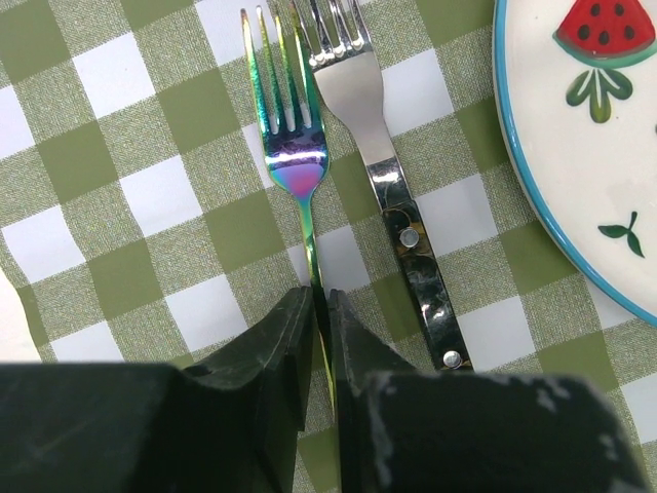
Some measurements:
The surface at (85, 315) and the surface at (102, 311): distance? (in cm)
0.7 cm
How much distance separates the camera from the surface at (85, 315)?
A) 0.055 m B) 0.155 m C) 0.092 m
B
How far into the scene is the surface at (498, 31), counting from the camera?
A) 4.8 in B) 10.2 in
A
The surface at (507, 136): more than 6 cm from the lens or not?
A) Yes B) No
A
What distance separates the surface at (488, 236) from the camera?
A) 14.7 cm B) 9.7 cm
A
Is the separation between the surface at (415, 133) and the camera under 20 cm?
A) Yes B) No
A
